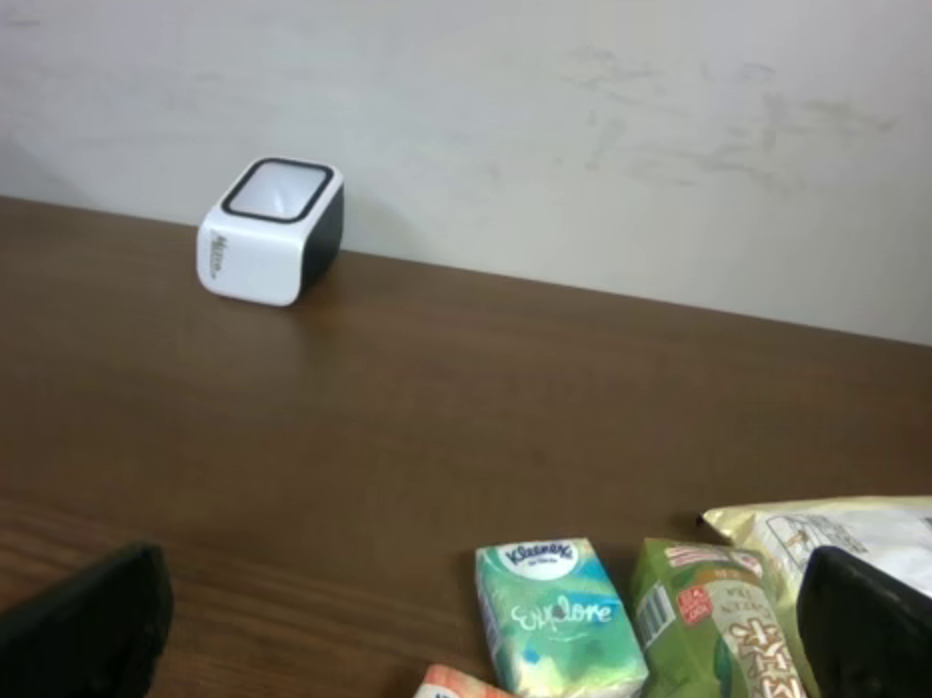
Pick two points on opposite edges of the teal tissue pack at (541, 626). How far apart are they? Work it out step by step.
Physical span ≈ 5.7 cm
Edge pixels: (489, 637), (624, 610)
Span in the image = sqrt((624 - 489)^2 + (637 - 610)^2) = 138 px
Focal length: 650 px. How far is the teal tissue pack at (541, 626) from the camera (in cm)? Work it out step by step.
Distance from the camera = focal length * physical span / span in the image = 650 * 5.7 / 138 = 26.8 cm
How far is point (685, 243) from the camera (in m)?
0.599
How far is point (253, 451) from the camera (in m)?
0.375
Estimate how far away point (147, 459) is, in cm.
36.0
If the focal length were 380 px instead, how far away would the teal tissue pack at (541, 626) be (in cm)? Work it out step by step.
Distance from the camera = focal length * physical span / span in the image = 380 * 5.7 / 138 = 15.7 cm
